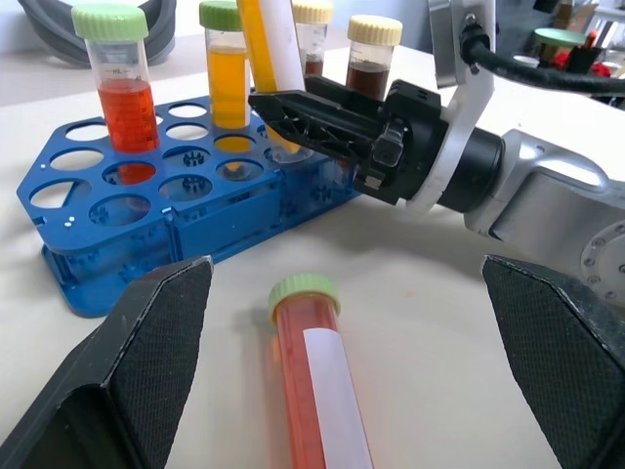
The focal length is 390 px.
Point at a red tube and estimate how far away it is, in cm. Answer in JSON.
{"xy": [318, 382], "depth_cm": 15.3}
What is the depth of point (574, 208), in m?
0.19
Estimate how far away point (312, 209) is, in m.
0.28
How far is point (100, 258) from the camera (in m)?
0.19
